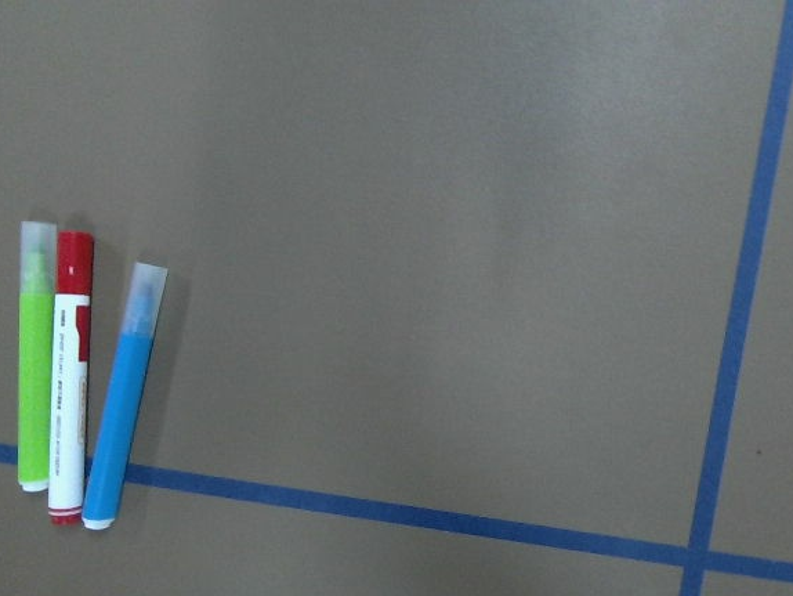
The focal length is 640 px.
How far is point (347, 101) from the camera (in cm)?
31.4
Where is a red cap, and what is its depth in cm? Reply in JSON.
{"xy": [73, 245], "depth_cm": 30.9}
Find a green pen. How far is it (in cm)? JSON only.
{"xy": [37, 234], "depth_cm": 31.5}
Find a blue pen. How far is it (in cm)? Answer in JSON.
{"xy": [148, 280], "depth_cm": 31.0}
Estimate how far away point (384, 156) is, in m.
0.31
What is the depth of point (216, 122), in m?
0.32
